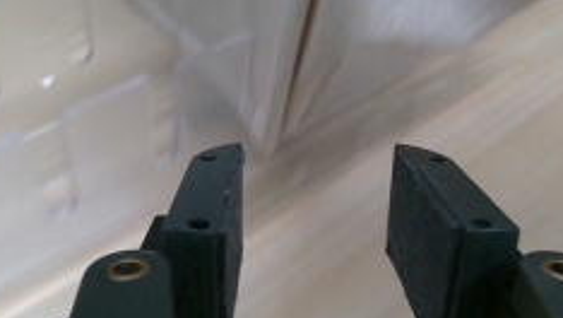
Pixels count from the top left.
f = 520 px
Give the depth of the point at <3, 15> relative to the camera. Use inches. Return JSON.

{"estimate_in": 7.5}

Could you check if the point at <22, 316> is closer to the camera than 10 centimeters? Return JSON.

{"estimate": false}

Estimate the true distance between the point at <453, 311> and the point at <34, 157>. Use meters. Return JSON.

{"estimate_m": 0.120}

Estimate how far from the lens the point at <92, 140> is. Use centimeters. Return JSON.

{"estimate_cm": 15.9}

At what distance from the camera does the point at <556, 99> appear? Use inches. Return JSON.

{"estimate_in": 10.8}

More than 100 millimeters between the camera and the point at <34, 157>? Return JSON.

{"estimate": true}

